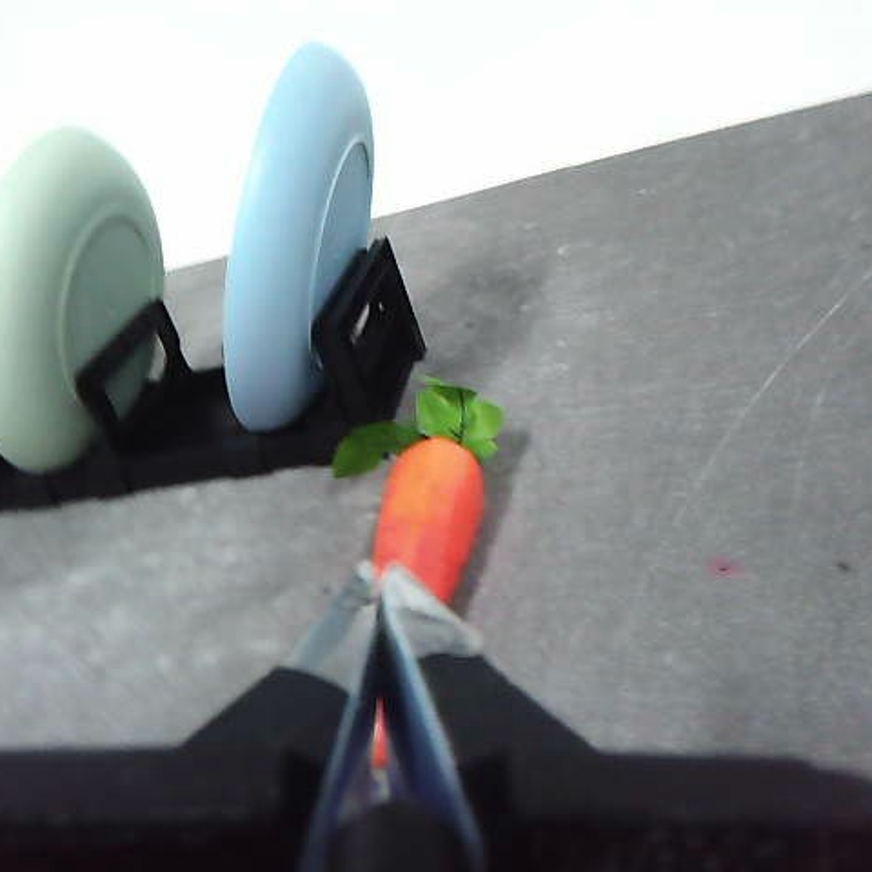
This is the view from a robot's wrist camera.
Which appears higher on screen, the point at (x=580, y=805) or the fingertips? The fingertips are higher in the image.
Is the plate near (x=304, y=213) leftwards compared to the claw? yes
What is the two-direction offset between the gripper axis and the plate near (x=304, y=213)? The sideways and vertical offset from the gripper's axis to the plate near (x=304, y=213) is 1.3 in to the left and 1.3 in up.
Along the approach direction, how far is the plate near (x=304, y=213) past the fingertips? The approach depth from the fingertips to the plate near (x=304, y=213) is about 9.8 in.
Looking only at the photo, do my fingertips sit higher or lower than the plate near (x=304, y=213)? In the photo, the fingertips appear lower than the plate near (x=304, y=213).
